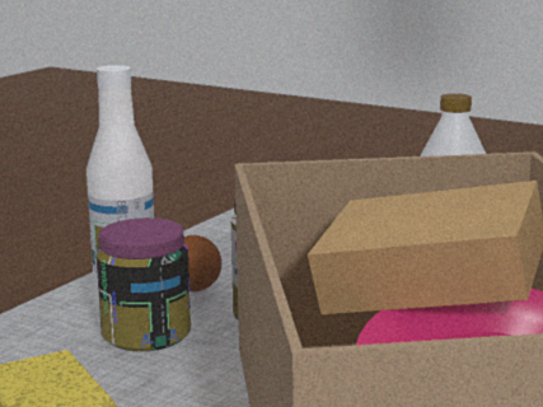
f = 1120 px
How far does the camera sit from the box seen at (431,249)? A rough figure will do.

It's about 756 mm away.

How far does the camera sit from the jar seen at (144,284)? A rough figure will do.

It's about 964 mm away.

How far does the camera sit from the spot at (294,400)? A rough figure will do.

It's about 582 mm away.

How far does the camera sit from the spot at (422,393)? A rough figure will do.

It's about 589 mm away.

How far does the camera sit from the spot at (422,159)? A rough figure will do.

It's about 946 mm away.

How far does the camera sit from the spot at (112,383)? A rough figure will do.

It's about 930 mm away.

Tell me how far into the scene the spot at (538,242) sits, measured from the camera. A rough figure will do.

I'd estimate 808 mm.

